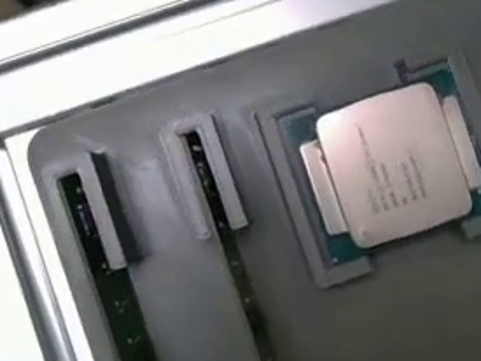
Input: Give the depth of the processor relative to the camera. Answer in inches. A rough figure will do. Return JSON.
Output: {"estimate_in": 8}
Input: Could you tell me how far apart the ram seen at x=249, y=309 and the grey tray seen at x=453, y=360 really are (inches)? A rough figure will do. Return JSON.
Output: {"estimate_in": 3}
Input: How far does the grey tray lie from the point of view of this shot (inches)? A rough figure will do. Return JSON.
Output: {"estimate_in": 8}
